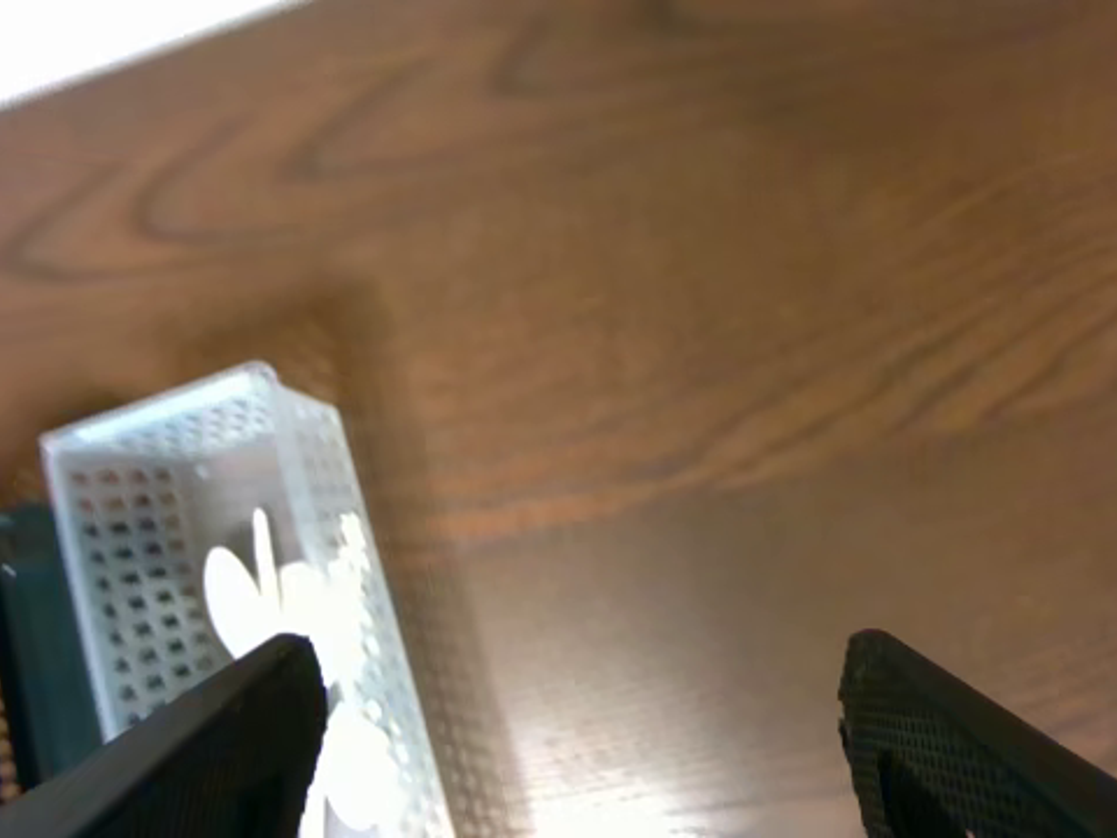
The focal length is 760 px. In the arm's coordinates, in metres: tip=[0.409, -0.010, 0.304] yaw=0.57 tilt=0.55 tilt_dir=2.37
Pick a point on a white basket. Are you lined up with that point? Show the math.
White basket: pixel (226, 450)
Going straight down, the gripper lands at: (652, 545)
Gap right in the image ≈ -0.246 m
Gap up in the image ≈ 0.050 m
Image right, in the arm's axes = (cos(yaw), sin(yaw)) = (cos(0.57), sin(0.57)) = (0.842, 0.540)
Image up, in the arm's axes = (-sin(yaw), cos(yaw)) = (-0.540, 0.842)
Move = gap right * image right + gap up * image up = -0.246 * (0.842, 0.540) + 0.050 * (-0.540, 0.842) = (-0.234, -0.091) m
Target = tip + move = (0.409, -0.010) + (-0.234, -0.091) = (0.175, -0.101) m
Distance to move = sqrt((-0.234)^2 + (-0.091)^2) = 0.251 m
Lined up (within 0.02 m)? 0.251 >= 0.02, so no
